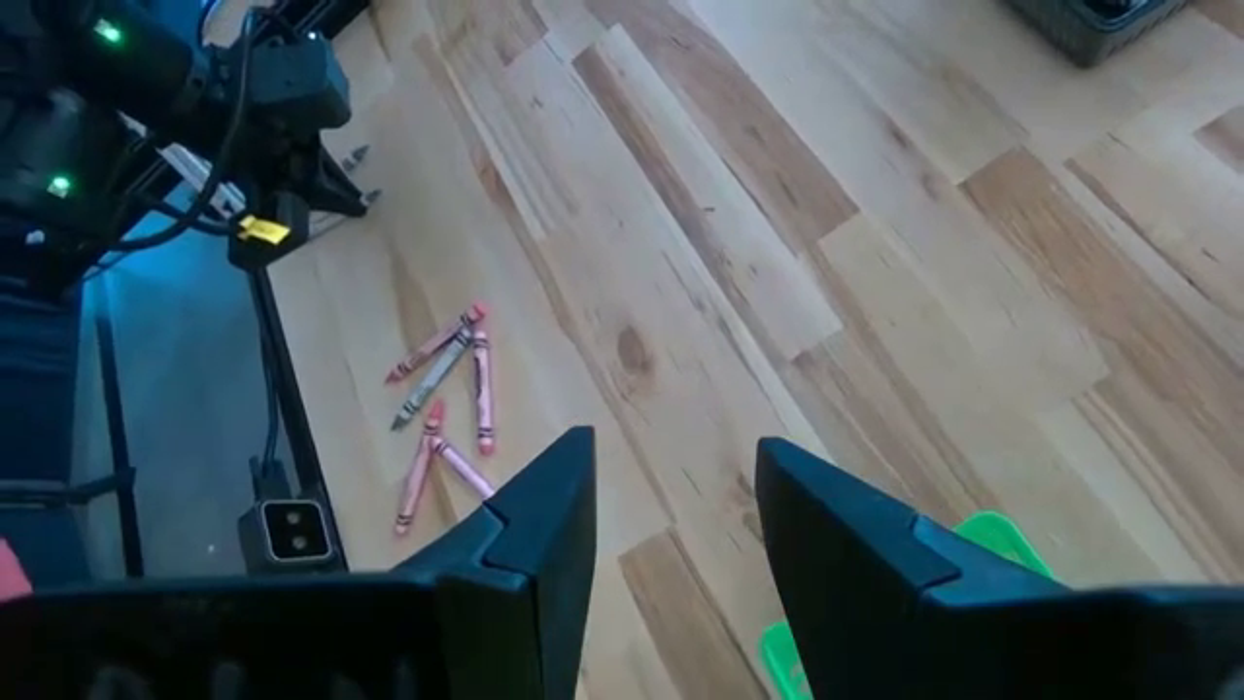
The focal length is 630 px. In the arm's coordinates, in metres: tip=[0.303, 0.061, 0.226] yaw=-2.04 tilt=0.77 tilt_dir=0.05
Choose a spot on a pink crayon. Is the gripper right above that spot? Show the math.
Pink crayon: pixel (477, 312)
Going straight down, the gripper lands at: (863, 512)
Gap right in the image: about -0.239 m
Gap up in the image: about 0.137 m
Image right, in the arm's axes = (cos(yaw), sin(yaw)) = (cos(-2.04), sin(-2.04)) = (-0.452, -0.892)
Image up, in the arm's axes = (-sin(yaw), cos(yaw)) = (0.892, -0.452)
Move = gap right * image right + gap up * image up = -0.239 * (-0.452, -0.892) + 0.137 * (0.892, -0.452) = (0.230, 0.151) m
Target = tip + move = (0.303, 0.061) + (0.230, 0.151) = (0.533, 0.212) m
Length of the move = sqrt(0.230^2 + 0.151^2) = 0.275 m
Lined up (within 0.02 m)? 0.275 >= 0.02, so no
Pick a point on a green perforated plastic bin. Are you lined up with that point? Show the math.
Green perforated plastic bin: pixel (986, 527)
Going straight down, the gripper lands at: (863, 512)
Gap right in the image: about 0.051 m
Gap up in the image: about -0.009 m
Image right, in the arm's axes = (cos(yaw), sin(yaw)) = (cos(-2.04), sin(-2.04)) = (-0.452, -0.892)
Image up, in the arm's axes = (-sin(yaw), cos(yaw)) = (0.892, -0.452)
Move = gap right * image right + gap up * image up = 0.051 * (-0.452, -0.892) + (-0.009) * (0.892, -0.452) = (-0.031, -0.041) m
Target = tip + move = (0.303, 0.061) + (-0.031, -0.041) = (0.272, 0.020) m
Length of the move = sqrt((-0.031)^2 + (-0.041)^2) = 0.051 m
Lined up (within 0.02 m)? 0.051 >= 0.02, so no
